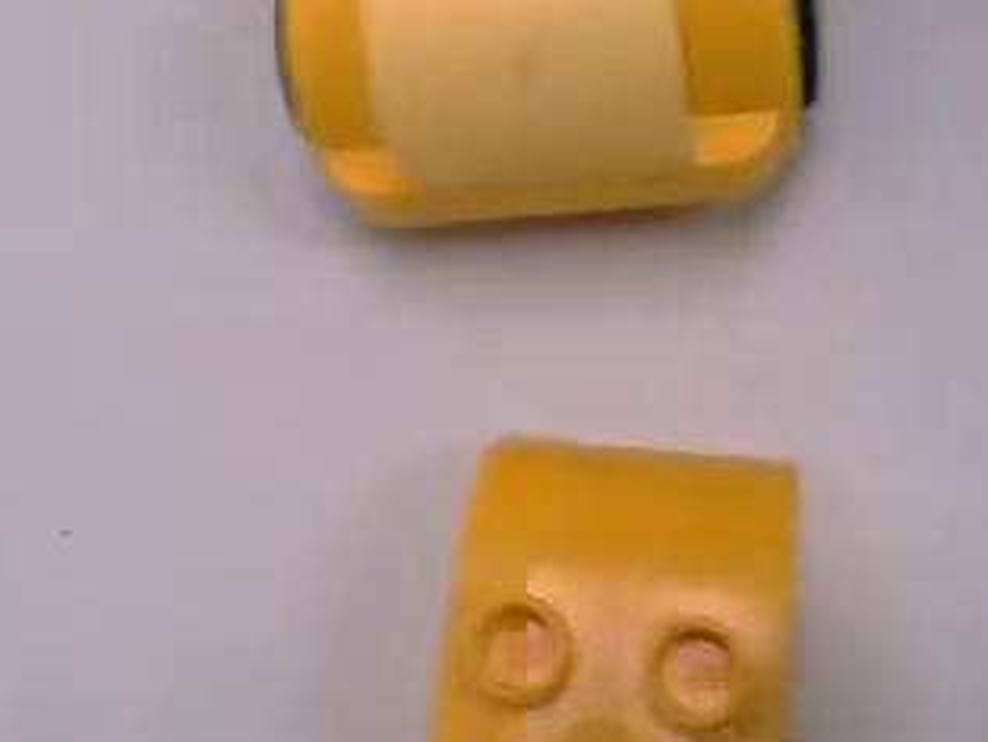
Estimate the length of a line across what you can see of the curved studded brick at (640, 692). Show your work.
Physical size ≈ 3.1 cm
Opposite edges: (436, 685), (786, 698)
Size in the image = √((786 - 436)² + (698 - 685)²) = 350 px
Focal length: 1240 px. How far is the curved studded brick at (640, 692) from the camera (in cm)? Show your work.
Depth = focal length × physical size / size in the image = 1240 × 3.1 / 350 = 11.0 cm
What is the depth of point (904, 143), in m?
0.150
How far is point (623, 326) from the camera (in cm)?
14.6
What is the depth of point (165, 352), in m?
0.157
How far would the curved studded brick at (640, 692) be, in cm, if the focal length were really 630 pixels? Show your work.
Depth = focal length × physical size / size in the image = 630 × 3.1 / 350 = 5.6 cm
